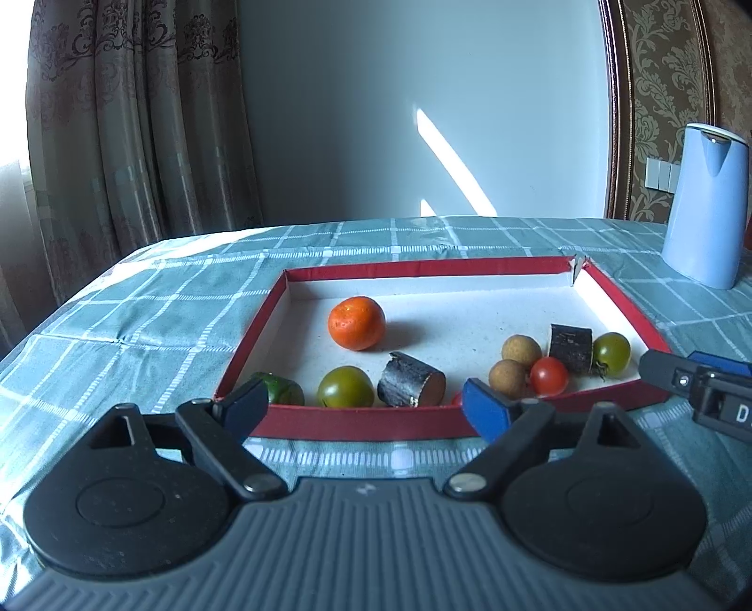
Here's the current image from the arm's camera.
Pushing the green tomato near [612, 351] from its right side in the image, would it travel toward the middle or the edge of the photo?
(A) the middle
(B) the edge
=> (A)
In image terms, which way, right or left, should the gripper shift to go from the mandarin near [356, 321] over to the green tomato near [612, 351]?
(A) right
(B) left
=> (A)
